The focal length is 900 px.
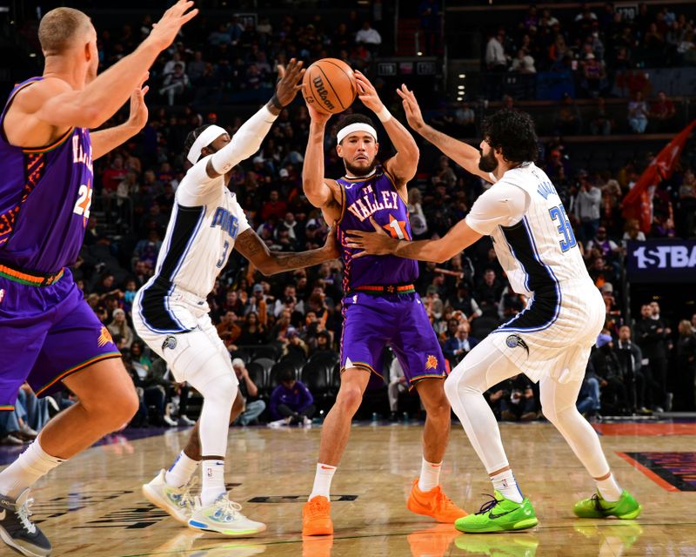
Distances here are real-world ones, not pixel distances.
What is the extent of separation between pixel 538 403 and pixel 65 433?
1063 centimetres

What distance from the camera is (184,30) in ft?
84.0

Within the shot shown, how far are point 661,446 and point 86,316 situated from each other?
702 centimetres

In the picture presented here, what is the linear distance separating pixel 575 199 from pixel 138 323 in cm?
1437

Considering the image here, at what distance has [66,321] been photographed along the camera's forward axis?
434cm

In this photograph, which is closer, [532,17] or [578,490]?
[578,490]

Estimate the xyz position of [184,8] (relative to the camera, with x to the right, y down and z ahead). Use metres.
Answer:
(-0.73, -1.20, 4.00)

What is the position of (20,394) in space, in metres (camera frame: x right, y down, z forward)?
(-4.61, 1.63, 12.66)

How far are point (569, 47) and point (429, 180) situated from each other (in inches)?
254

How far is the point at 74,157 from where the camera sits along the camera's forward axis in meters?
4.15

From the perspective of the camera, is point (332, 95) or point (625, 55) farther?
point (625, 55)

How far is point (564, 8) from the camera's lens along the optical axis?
2503 centimetres

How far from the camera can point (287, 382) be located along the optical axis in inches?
546

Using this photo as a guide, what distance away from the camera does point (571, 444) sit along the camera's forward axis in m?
5.37

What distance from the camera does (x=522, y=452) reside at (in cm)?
915

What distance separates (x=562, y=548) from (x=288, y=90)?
2894 mm

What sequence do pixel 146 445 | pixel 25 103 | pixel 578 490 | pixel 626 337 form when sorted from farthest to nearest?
pixel 626 337 > pixel 146 445 > pixel 578 490 > pixel 25 103

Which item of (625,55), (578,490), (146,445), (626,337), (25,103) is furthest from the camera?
(625,55)

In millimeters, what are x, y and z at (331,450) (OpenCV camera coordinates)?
(-98, 993, 5199)

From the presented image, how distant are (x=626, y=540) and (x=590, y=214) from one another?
14210mm

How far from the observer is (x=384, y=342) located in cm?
572

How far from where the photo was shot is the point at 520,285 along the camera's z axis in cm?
527

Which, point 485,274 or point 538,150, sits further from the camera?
point 485,274
